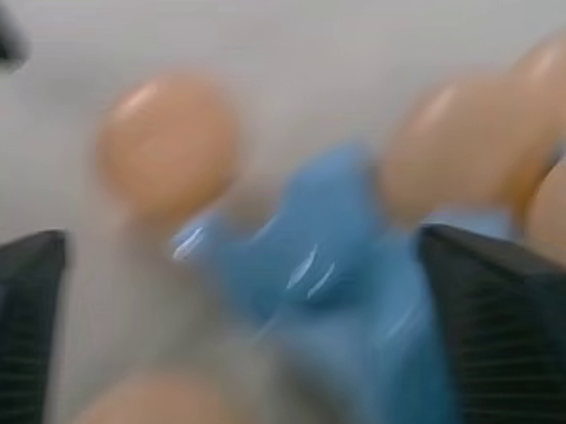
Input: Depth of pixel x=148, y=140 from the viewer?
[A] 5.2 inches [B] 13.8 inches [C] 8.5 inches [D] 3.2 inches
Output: [C]
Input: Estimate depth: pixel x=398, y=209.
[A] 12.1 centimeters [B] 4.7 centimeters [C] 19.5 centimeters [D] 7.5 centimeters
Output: [C]
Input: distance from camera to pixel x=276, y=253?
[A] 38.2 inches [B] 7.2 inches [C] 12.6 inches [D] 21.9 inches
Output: [B]
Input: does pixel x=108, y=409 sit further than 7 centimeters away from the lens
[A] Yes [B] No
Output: [A]
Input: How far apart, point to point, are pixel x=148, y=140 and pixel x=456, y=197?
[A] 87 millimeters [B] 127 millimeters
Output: [A]
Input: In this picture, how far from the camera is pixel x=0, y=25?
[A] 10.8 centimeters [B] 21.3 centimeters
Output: [B]
